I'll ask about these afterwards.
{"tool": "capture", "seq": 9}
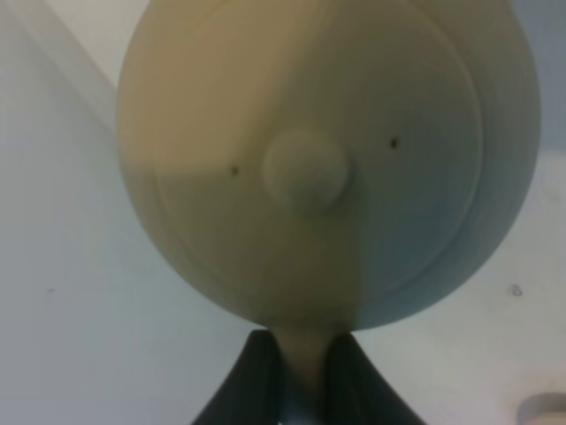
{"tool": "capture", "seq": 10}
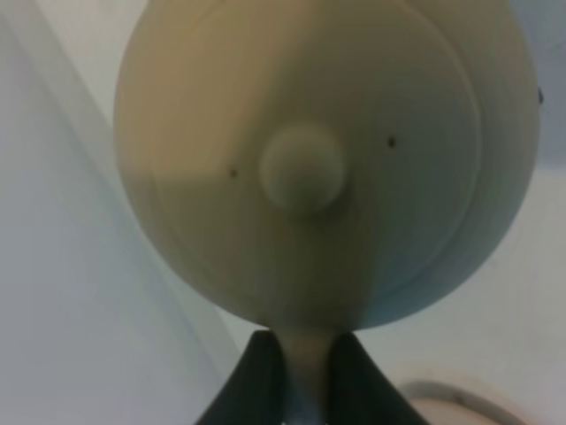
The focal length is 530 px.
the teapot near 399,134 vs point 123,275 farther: point 123,275
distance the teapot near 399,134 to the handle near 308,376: 4.9 cm
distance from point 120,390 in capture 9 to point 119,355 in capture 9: 2.6 cm
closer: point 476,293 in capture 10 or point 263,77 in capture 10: point 263,77 in capture 10
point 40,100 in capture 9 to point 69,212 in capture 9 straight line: 7.4 cm
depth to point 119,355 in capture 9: 38.9 cm
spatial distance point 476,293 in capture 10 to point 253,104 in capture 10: 17.8 cm
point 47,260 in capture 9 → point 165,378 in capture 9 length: 12.6 cm
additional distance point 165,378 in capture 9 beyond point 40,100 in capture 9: 6.1 cm
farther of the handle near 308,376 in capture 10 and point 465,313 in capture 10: point 465,313 in capture 10
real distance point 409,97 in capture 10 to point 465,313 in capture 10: 18.1 cm
